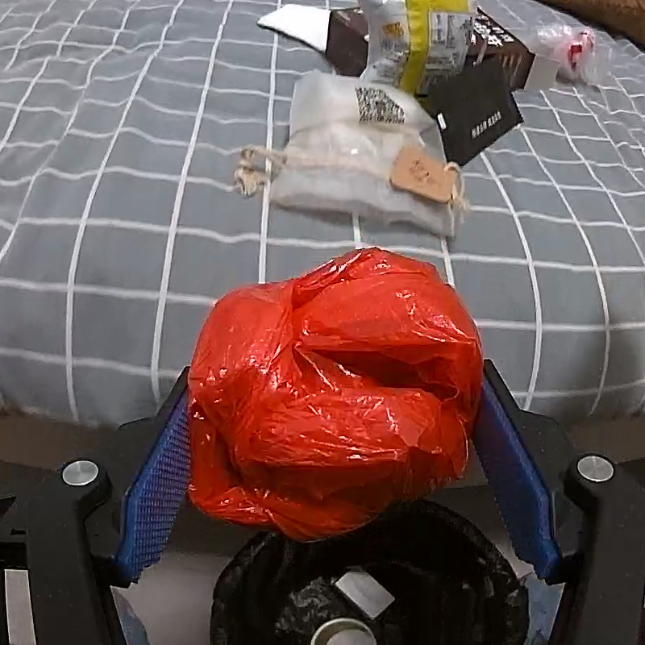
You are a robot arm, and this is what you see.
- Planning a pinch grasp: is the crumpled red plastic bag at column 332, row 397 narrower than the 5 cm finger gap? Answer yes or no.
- No.
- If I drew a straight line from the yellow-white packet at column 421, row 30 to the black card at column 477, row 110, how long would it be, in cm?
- Close to 7.4 cm.
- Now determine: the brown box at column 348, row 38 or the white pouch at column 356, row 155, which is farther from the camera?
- The more distant is the brown box.
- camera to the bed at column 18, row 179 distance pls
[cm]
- 25.6 cm.
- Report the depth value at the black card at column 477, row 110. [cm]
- The depth is 33.1 cm.
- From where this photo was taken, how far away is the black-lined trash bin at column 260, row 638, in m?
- Its depth is about 0.396 m.
